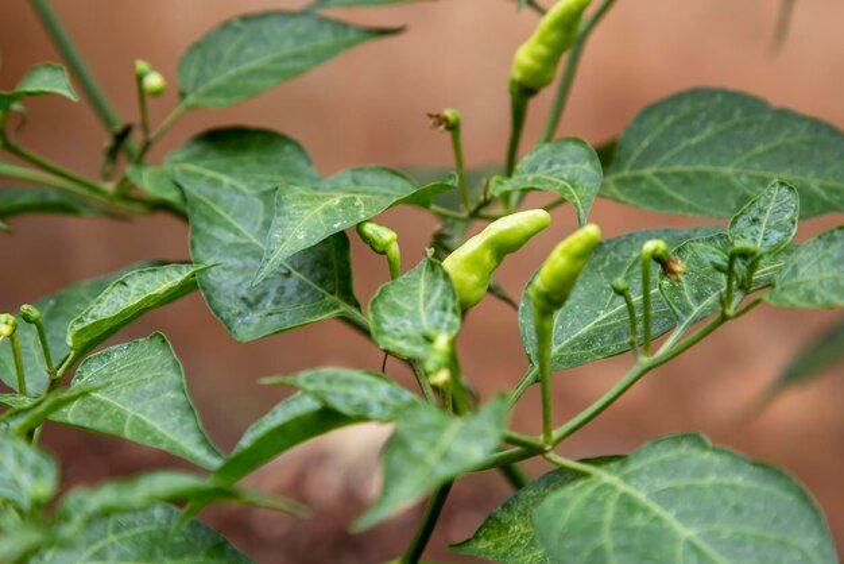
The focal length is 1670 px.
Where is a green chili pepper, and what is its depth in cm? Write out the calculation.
Position in the image: (491, 252)
Opposite edges: (455, 286), (544, 209)
Span in pixels = √((544 - 455)² + (286 - 209)²) = 118 px
Physical span ≈ 2.6 cm
Distance = focal length · physical span / span in pixels = 1670 · 2.6 / 118 = 36.8 cm
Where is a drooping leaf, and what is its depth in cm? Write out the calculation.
Position in the image: (150, 494)
Opposite edges: (58, 508), (301, 508)
Span in pixels = 301 - 58 = 243 px
Physical span ≈ 4.4 cm
Distance = focal length · physical span / span in pixels = 1670 · 4.4 / 243 = 30.2 cm
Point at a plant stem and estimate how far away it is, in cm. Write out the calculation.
Position in the image: (545, 369)
Opposite edges: (541, 308), (548, 447)
Span in pixels = √((548 - 541)² + (447 - 308)²) = 139 px
Physical span ≈ 2.8 cm
Distance = focal length · physical span / span in pixels = 1670 · 2.8 / 139 = 33.6 cm
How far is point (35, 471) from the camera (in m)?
0.319
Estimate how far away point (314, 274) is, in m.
0.400
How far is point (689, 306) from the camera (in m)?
0.381
